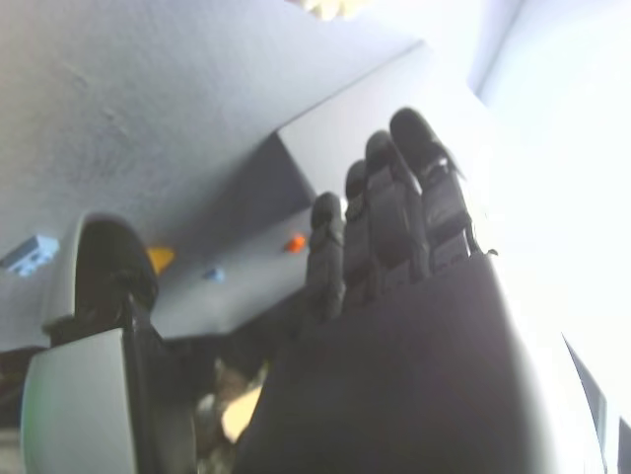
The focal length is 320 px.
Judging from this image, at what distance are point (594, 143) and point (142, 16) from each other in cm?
37.4

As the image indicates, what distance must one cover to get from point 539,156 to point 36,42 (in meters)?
0.43

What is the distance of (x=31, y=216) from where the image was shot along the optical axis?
7.69 inches

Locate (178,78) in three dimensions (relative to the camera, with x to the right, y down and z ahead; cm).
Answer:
(-8.5, -9.3, 17.3)

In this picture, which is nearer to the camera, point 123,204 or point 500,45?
point 123,204

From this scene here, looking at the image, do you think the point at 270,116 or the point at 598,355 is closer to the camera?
the point at 270,116

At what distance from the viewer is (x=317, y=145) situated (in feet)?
0.81

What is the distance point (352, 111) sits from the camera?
0.817ft

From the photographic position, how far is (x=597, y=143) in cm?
30.7

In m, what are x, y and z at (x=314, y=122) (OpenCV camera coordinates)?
(-0.018, -0.099, 0.250)

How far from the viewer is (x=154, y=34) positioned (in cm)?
14.7

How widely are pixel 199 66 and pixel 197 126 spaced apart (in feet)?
0.14

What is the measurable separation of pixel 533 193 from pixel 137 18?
9.65 inches

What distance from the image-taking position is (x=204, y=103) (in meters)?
0.20

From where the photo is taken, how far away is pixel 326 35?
0.664 feet

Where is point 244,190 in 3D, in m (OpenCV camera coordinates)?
(-0.087, -0.058, 0.304)

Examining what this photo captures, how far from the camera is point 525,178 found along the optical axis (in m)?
0.23

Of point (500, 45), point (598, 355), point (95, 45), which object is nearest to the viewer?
point (95, 45)

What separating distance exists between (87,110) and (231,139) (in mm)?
91

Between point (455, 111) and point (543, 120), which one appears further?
point (543, 120)

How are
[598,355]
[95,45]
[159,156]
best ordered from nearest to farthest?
1. [95,45]
2. [159,156]
3. [598,355]

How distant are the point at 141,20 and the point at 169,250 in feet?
0.74

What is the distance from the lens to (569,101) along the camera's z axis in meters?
0.30
